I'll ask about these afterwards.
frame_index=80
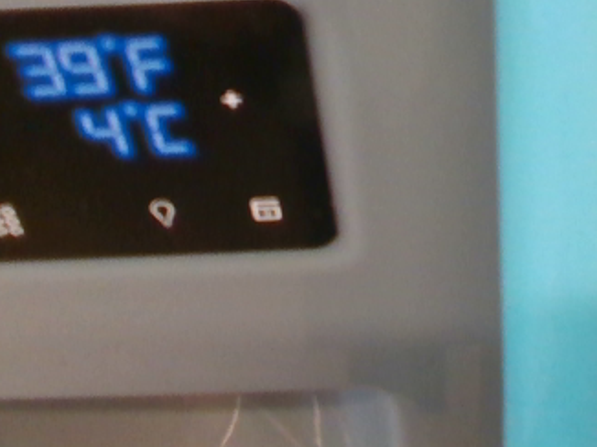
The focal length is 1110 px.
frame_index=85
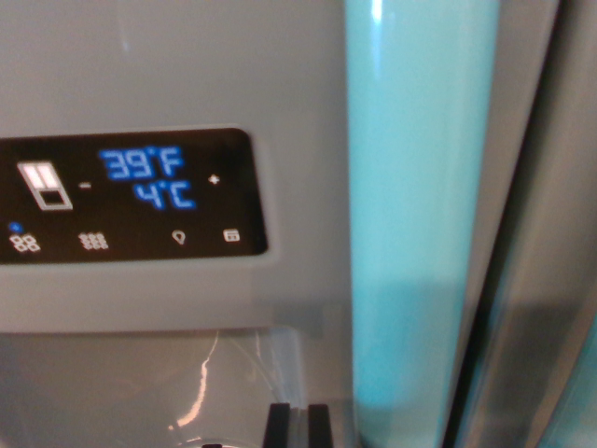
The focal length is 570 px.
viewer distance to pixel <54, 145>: 12.1 centimetres.
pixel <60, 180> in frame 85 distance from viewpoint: 12.7 centimetres.
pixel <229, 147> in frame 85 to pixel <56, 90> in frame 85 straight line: 3.5 centimetres.
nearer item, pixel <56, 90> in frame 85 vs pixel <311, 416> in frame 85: Pixel <56, 90> in frame 85.
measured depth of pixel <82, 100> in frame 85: 11.5 centimetres.
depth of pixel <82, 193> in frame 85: 12.8 centimetres.
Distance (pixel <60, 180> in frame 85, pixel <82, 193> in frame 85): 0.5 centimetres.
